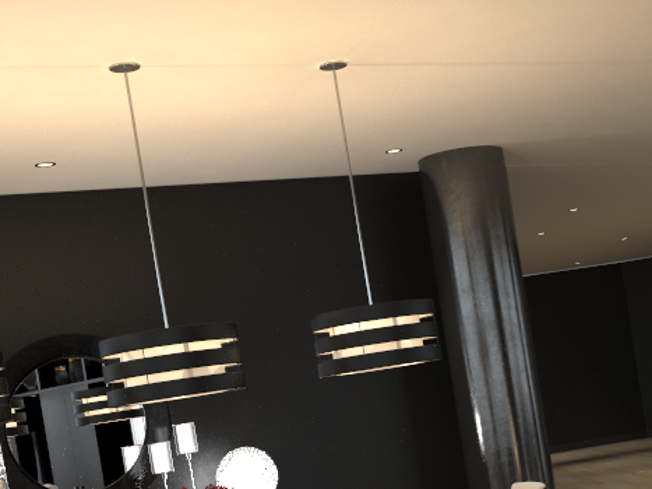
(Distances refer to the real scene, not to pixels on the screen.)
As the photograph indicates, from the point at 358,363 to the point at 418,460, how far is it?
3.08 m

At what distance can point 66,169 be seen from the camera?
6.86m

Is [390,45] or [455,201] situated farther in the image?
[455,201]

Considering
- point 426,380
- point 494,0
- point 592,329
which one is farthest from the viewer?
point 592,329

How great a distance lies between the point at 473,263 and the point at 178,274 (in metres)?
1.79

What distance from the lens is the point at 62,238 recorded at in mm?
7354

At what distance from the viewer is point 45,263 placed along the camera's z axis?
7287 mm

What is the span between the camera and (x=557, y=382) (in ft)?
60.5

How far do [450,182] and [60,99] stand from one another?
2936 mm

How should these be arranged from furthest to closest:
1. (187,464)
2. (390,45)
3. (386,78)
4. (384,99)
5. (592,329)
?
(592,329), (187,464), (384,99), (386,78), (390,45)

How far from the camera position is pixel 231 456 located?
702cm

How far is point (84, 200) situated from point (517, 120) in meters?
2.54

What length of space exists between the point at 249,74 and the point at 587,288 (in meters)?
13.9

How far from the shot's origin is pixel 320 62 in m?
5.42

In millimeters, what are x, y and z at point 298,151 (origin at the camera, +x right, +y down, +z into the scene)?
(-149, -517, 7195)

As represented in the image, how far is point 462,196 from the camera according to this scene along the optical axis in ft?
25.3

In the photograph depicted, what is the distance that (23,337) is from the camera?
716cm

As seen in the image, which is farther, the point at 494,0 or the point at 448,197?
the point at 448,197

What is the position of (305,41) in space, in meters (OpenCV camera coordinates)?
(-0.07, -0.79, 5.09)

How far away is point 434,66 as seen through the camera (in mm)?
5728

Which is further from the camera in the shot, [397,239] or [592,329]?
[592,329]

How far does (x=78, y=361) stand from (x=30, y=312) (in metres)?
0.38

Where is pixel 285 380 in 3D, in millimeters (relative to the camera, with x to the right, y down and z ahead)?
(-253, 845, 7720)
